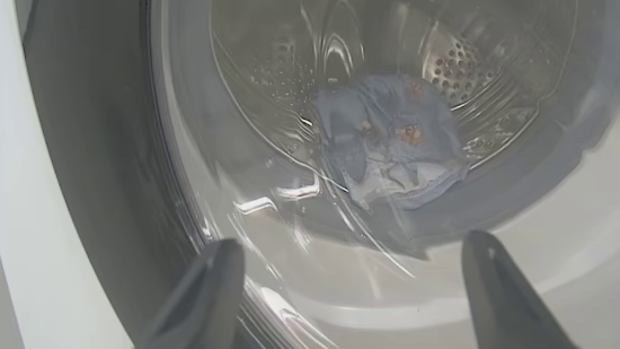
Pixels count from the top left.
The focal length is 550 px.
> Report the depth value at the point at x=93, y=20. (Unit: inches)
13.4 inches.
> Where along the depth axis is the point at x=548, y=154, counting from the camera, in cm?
42.8 centimeters.
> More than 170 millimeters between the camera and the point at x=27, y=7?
Yes.
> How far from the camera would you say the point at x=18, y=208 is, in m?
0.437 meters.
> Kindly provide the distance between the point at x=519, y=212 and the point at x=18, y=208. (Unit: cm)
39.6 centimeters.
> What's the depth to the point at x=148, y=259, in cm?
40.1 centimeters.
